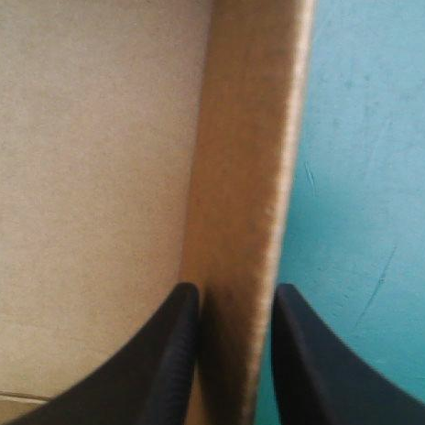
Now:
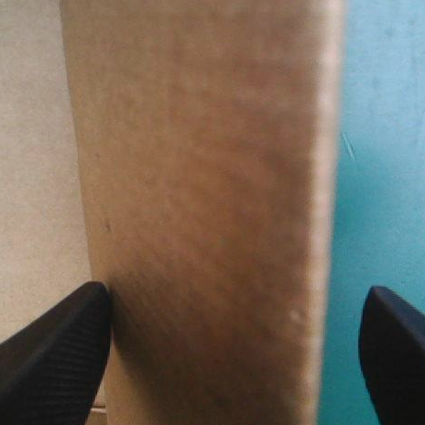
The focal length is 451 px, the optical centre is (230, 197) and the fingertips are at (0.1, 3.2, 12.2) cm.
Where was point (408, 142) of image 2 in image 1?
[358, 174]
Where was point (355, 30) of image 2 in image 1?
[323, 80]
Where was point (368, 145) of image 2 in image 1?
[326, 174]
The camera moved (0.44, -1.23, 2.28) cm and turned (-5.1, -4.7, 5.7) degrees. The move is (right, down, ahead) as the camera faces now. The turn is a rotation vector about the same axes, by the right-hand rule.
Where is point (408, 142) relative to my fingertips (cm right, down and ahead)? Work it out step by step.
Same point in image 1: (358, 174)
Lens distortion: small
Corrected for the turn = (358, 174) rotated by (5.1, 4.7, -5.7) degrees = (395, 117)
Shift in y = 117 - 142 = -25 px
Pixels from centre = 117 - 197 = -80 px
Depth = (focal length * move down - pixels from centre * move ahead) / shift = (451 * (-1.23) - (-80) * 2.28) / (-25) = (-554.73 - (-182.4)) / (-25) = -372.33 / (-25) = 14.9 cm
Right of the camera = (x - centre x) * depth / focal length = (408 - 230) * 14.9 / 451 = 5.9 cm
Down from the camera = (y - centre y) * depth / focal length = (142 - 197) * 14.9 / 451 = -1.8 cm
From the fingertips = (right, down, depth) - fingertips = (5.9, -1.8, 14.9) - (0.1, 3.2, 12.2) = (5.8, -5.0, 2.7) cm
Would closing now pinch that exact spot? no
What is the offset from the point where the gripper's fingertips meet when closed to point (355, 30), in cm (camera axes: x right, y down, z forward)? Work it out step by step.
Same point in image 1: (323, 80)
Lens distortion: small
Corrected for the turn = (323, 80) rotated by (5.1, 4.7, -5.7) degrees = (351, 22)
Shift in y = 22 - 30 = -8 px, too small to triangulate
Estimated depth: about 14.5 cm
Right of the camera = (x - centre x) * depth / focal length = (355 - 230) * 14.5 / 451 = 4.0 cm
Down from the camera = (y - centre y) * depth / focal length = (30 - 197) * 14.5 / 451 = -5.4 cm
From the fingertips = (right, down, depth) - fingertips = (4.0, -5.4, 14.5) - (0.1, 3.2, 12.2) = (3.9, -8.6, 2.3) cm
Would closing now pinch that exact spot? no
